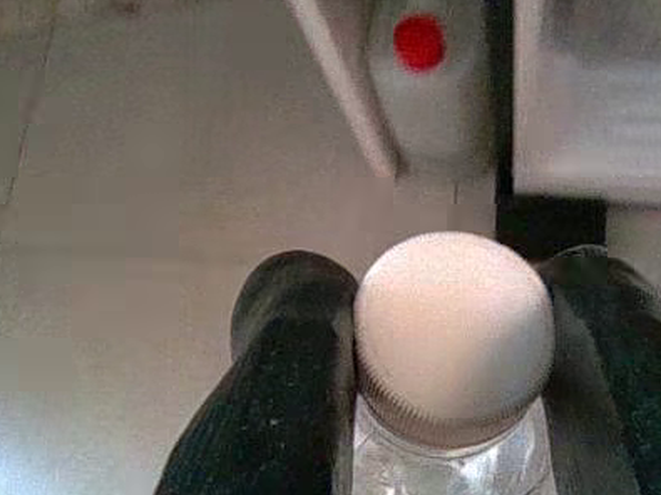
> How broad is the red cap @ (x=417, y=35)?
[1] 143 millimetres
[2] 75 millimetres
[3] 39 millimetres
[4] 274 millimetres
3
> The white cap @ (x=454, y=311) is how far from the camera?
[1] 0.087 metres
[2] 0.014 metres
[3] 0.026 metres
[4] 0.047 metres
1
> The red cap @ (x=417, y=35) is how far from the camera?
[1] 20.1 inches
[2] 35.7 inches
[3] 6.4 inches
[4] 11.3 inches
1
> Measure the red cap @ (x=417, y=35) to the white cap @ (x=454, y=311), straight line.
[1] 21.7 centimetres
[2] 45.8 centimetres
2
